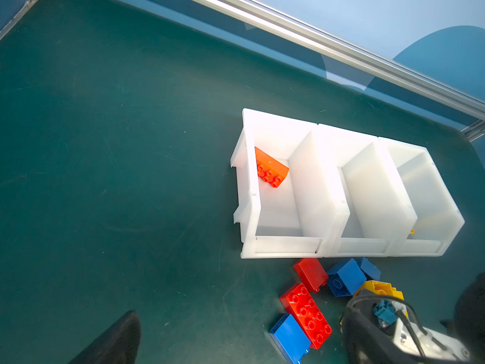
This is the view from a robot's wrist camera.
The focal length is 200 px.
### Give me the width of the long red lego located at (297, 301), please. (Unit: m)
Probably around 0.032 metres.

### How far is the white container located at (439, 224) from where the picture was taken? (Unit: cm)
I'd say 34.3 centimetres.

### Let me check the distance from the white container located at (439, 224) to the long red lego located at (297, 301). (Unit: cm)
Best guess: 29.3 centimetres.

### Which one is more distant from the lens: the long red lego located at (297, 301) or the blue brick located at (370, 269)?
The blue brick, I'd say.

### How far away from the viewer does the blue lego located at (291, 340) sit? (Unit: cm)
It's about 23.4 centimetres away.

